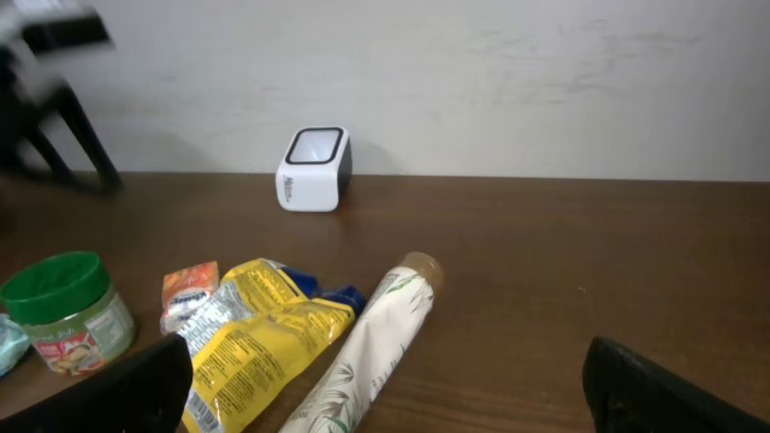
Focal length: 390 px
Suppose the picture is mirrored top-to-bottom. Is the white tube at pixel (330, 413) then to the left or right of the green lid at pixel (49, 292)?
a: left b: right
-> b
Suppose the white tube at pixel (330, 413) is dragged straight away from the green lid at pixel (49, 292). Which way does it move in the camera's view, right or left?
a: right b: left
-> a
